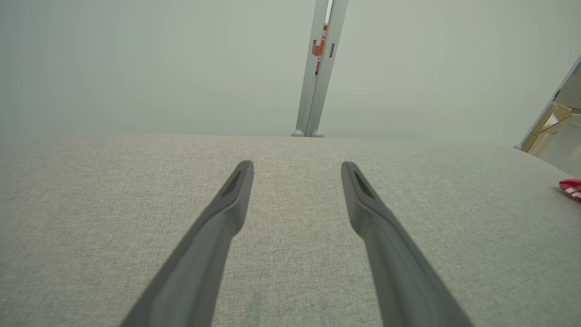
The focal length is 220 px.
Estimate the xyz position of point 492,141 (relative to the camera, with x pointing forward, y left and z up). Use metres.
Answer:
(0.902, -0.848, 0.060)

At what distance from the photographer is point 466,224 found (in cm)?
24.5

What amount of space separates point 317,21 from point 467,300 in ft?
1.958

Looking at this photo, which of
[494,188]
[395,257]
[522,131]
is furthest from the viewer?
[522,131]

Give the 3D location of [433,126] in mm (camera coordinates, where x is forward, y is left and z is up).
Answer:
(801, -524, 106)

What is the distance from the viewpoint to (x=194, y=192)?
23.1 cm

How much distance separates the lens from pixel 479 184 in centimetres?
32.5

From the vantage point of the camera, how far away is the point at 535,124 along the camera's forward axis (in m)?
0.899

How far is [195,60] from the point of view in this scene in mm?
547

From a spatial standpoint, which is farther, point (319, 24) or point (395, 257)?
point (319, 24)

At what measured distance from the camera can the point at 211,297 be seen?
0.062 m

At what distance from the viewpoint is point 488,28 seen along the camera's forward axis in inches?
25.08

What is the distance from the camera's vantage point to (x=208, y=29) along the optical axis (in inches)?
20.33

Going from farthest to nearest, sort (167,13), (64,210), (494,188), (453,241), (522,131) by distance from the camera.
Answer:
1. (522,131)
2. (167,13)
3. (494,188)
4. (453,241)
5. (64,210)

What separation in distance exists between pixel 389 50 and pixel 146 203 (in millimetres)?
683

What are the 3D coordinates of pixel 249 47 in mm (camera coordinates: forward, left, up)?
(553, 102, 271)

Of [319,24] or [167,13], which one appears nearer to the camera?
[167,13]

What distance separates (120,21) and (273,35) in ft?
1.130

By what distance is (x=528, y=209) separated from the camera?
29.0 cm

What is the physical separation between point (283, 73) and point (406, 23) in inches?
14.18

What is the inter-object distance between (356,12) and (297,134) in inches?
14.31

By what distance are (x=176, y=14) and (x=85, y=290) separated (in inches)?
21.65
